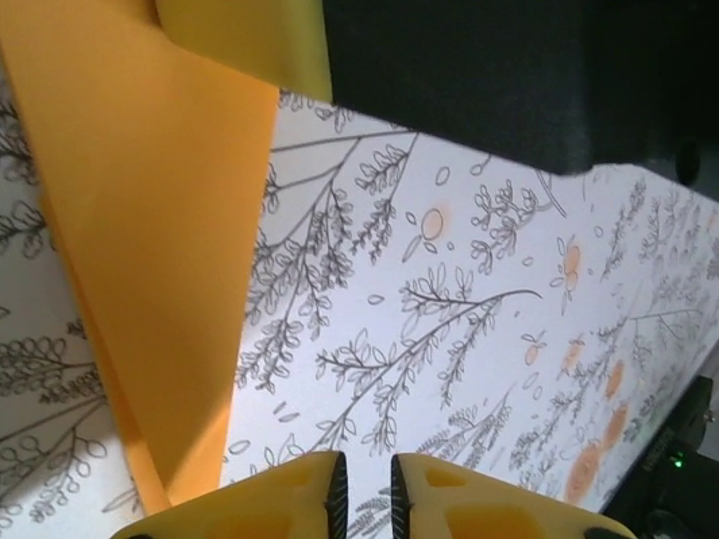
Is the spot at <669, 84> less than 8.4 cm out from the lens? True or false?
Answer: true
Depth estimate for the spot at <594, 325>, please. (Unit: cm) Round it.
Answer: approx. 25 cm
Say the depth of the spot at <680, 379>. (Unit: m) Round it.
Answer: approx. 0.38 m
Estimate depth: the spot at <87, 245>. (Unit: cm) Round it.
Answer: approx. 9 cm
